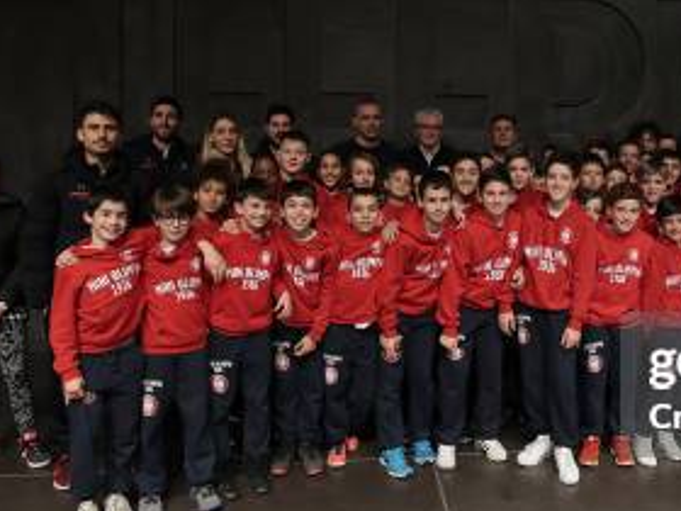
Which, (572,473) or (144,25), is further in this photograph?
(144,25)

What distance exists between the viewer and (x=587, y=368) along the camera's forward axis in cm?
463

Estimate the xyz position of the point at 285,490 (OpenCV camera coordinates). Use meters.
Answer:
(-0.25, 1.13, 4.50)

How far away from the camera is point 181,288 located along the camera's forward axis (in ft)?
13.8

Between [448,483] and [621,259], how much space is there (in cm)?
141

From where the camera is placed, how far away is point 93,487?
4.13 meters

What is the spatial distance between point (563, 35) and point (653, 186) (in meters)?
2.81

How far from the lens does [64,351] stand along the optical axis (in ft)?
13.2

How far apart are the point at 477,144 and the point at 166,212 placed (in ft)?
13.0

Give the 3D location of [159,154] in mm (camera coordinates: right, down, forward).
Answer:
(-1015, -577, 5475)

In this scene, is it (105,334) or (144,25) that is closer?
(105,334)

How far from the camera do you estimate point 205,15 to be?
25.5 ft

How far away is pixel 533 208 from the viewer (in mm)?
4671

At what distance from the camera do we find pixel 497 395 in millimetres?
4855

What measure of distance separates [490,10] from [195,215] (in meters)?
3.94

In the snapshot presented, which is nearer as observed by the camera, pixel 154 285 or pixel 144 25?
pixel 154 285

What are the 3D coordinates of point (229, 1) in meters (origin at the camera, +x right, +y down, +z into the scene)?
(-0.88, -2.08, 7.74)

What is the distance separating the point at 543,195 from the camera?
186 inches

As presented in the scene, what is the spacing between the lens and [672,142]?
5946 millimetres

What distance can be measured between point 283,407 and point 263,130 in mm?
3559

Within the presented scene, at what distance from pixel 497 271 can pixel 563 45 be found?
131 inches
